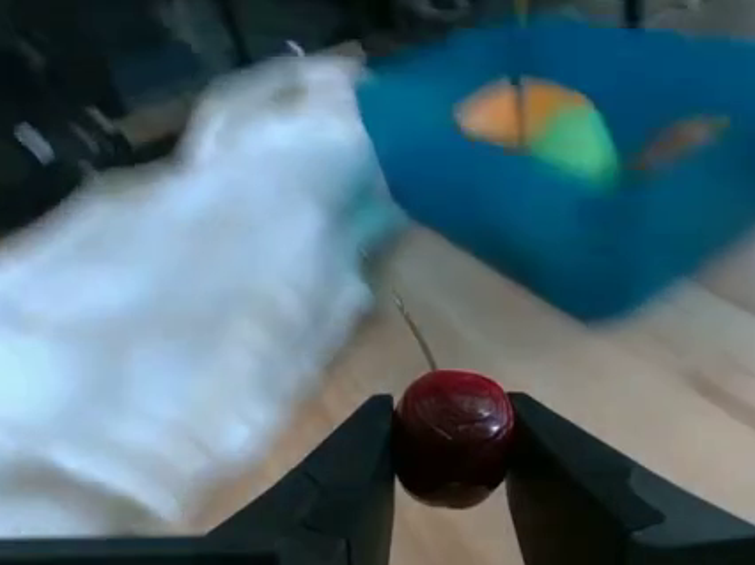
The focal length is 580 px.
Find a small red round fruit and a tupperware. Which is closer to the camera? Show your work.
Small red round fruit: pixel (454, 434), depth ≈ 8.8 cm
Tupperware: pixel (622, 248), depth ≈ 19.4 cm
Comparison: 8.8 < 19.4
Closer to the camera: small red round fruit
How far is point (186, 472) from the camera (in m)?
0.178
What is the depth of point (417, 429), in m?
0.089
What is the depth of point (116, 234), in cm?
31.9
